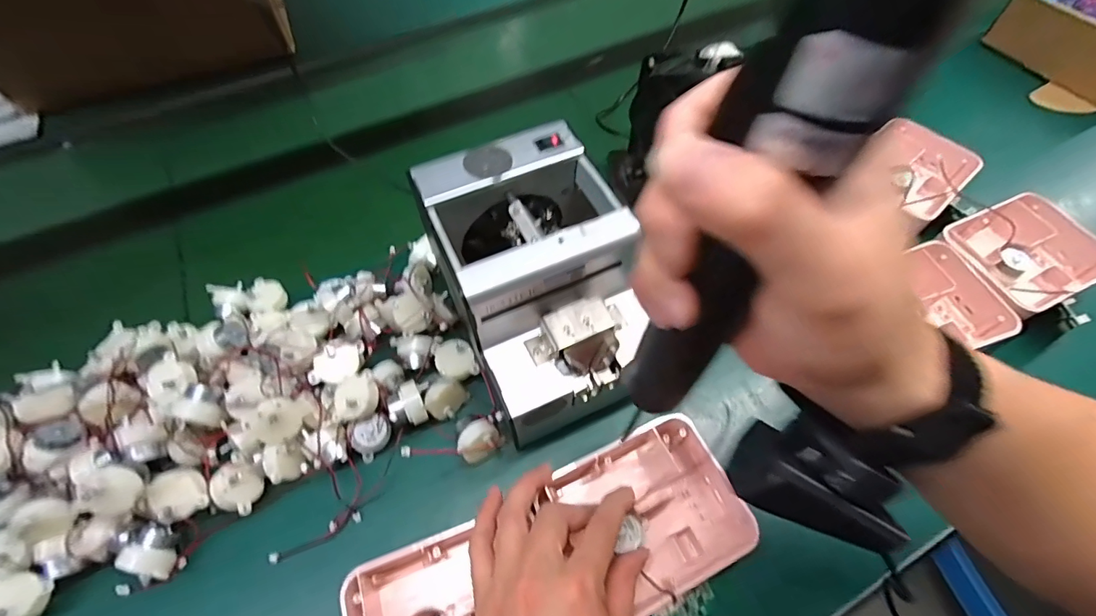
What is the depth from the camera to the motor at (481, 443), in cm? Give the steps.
Edges: (457, 453), (496, 426)
True size across the view: about 3.8 cm
Size in pixels = sqrt((496 - 457)^2 + (453 - 426)^2) = 47 px
Focal length: about 480 px
Distance = focal length * true size / size in pixels = 480 * 3.8 / 47 = 38.8 cm
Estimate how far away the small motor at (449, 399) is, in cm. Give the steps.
Edges: (458, 381), (431, 416)
True size across the view: about 3.6 cm
Size in pixels = sqrt((458 - 431)^2 + (416 - 381)^2) = 44 px
Distance = focal length * true size / size in pixels = 480 * 3.6 / 44 = 39.3 cm
